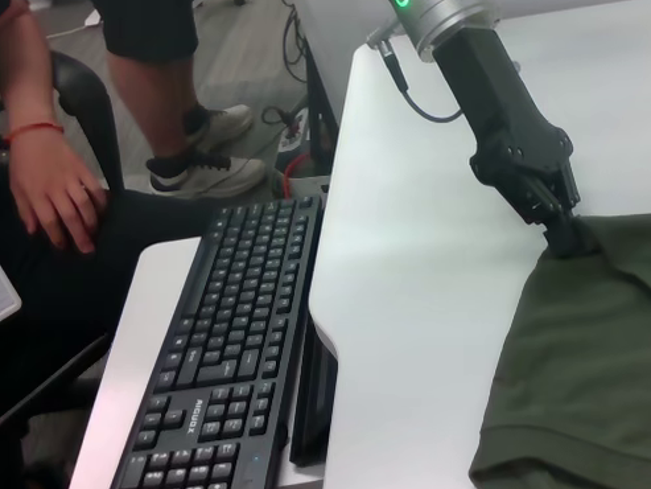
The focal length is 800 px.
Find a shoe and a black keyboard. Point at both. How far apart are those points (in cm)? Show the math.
Shoe: pixel (211, 176), depth: about 194.4 cm
Black keyboard: pixel (193, 483), depth: about 60.5 cm
Difference across the image: about 47.6 cm
Depth difference = 194.4 - 60.5 = 133.9 cm
Total distance = sqrt(difference across the image^2 + depth difference^2) = sqrt(47.6^2 + 133.9^2) = 142.1 cm
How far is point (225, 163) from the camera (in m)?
1.955
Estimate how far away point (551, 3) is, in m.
0.770
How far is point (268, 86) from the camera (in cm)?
232.0
